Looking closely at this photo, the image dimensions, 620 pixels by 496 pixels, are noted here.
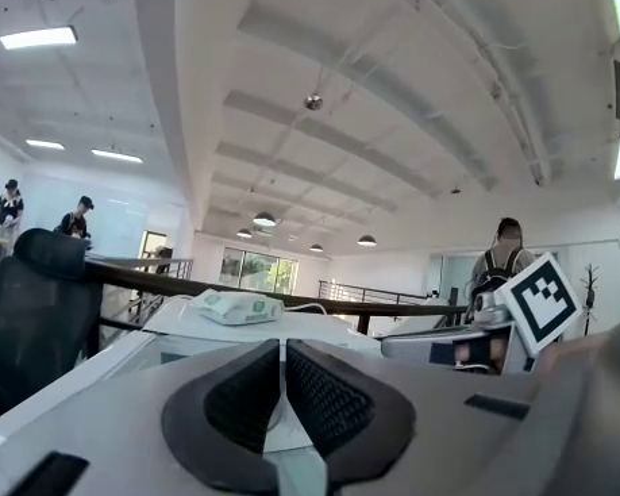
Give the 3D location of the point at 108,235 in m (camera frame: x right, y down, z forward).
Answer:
(-4.440, -0.233, 3.258)

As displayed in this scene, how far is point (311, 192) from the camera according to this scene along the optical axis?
5.620m

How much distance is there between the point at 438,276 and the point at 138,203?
8296 millimetres

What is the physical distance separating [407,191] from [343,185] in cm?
174.7

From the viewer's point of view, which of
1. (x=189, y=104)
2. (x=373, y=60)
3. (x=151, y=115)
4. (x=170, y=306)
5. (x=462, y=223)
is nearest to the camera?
(x=170, y=306)

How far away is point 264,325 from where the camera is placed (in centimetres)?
40.2

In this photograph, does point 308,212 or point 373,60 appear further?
point 308,212

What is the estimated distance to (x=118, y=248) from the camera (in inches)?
132.97

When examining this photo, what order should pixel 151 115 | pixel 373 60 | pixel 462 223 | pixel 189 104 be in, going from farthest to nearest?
pixel 462 223 → pixel 151 115 → pixel 373 60 → pixel 189 104

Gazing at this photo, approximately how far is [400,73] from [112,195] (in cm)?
600.5

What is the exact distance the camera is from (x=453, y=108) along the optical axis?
2362 mm

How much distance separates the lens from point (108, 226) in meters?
3.273

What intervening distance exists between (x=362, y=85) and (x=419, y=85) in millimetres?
804

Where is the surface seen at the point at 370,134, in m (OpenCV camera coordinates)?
(1.151, -2.049, 3.406)

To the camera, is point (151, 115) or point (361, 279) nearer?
point (151, 115)

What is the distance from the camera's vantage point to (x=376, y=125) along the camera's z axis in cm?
313.7

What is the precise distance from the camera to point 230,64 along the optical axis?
2027 mm

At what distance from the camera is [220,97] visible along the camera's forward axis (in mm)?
2548

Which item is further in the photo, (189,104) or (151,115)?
(151,115)

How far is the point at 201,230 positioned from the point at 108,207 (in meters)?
2.631

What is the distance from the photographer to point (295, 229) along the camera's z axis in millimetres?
6347

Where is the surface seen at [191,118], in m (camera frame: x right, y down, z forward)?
(-1.086, -1.228, 1.506)

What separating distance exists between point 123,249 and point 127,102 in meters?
3.135
